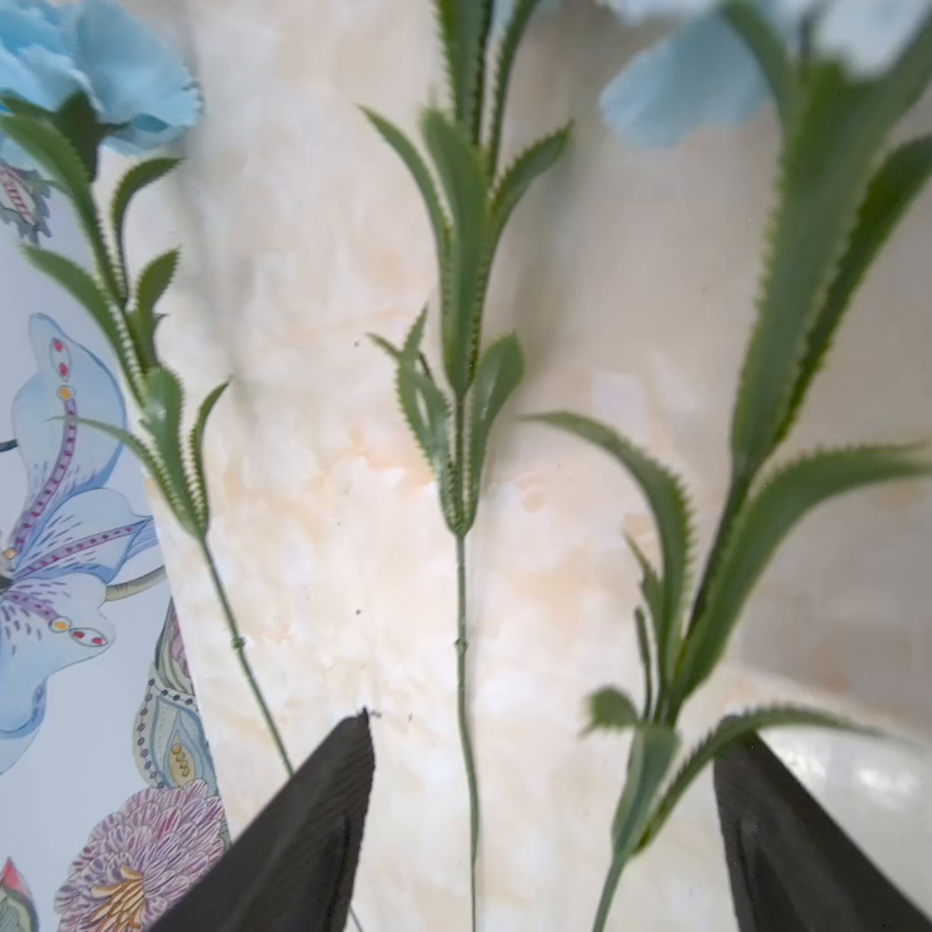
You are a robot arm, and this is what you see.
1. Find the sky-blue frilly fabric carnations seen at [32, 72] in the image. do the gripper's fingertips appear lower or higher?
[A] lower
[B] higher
A
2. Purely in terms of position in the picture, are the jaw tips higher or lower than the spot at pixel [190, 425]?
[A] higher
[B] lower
B
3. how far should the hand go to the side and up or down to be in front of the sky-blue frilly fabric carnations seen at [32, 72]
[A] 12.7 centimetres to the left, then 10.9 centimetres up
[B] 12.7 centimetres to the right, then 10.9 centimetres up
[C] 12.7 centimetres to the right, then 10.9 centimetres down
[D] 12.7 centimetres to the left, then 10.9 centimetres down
A
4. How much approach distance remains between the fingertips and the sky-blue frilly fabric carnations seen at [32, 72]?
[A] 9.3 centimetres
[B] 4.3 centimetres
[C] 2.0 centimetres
A
